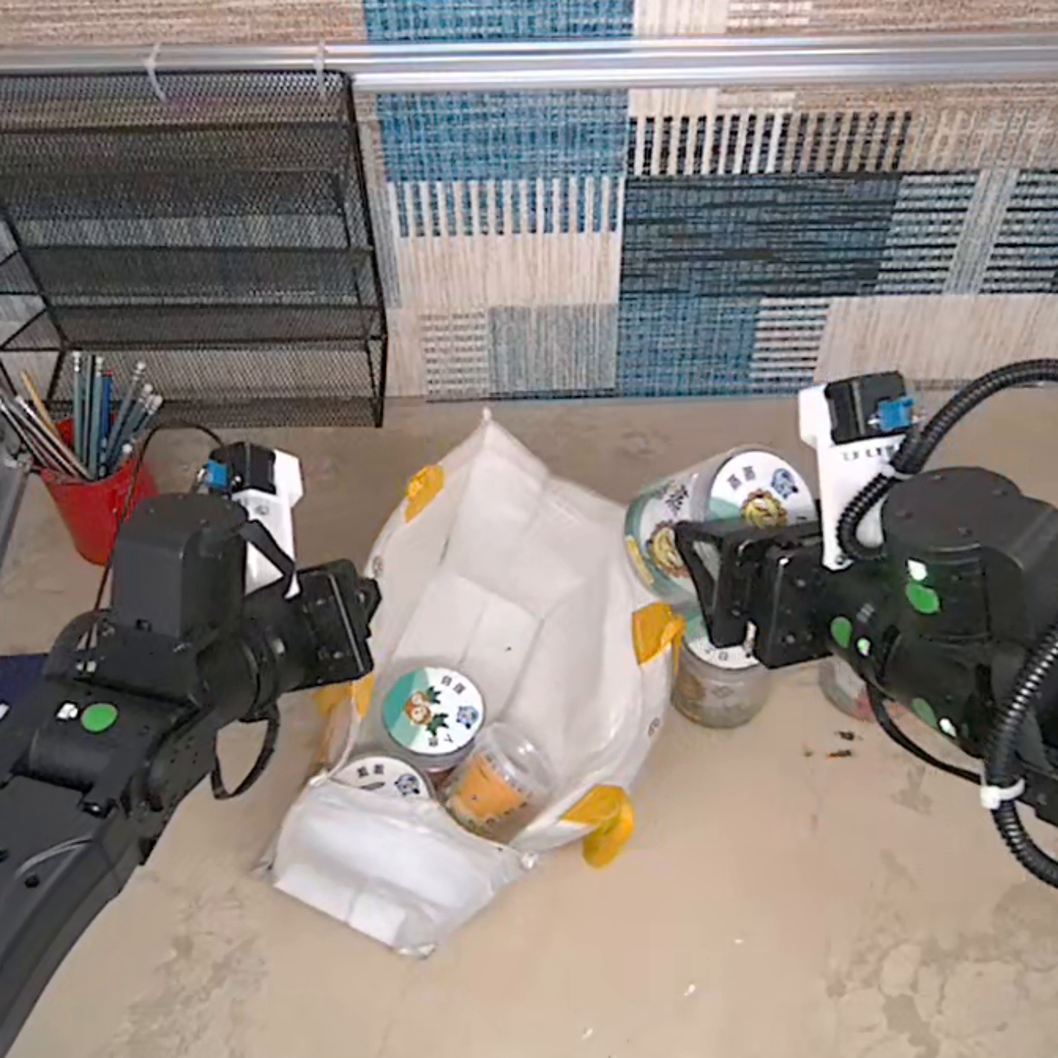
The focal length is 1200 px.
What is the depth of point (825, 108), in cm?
102.4
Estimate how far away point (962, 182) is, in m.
1.084
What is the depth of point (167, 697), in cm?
57.8
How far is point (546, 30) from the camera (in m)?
0.957
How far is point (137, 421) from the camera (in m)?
1.043
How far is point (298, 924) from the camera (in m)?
0.899
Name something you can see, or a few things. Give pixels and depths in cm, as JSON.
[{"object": "pens in cup", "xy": [87, 434], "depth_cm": 106.4}, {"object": "black mesh shelf rack", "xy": [201, 246], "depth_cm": 111.5}]
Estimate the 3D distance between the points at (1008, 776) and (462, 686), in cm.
51.0
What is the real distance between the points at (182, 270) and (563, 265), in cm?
36.4
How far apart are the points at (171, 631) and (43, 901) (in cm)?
13.4
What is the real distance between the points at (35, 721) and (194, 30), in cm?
63.3
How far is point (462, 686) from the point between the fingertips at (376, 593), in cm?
17.0
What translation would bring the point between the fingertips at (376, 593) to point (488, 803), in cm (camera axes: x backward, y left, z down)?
-7.9, -7.0, 15.5
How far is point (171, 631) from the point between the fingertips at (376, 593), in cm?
22.5
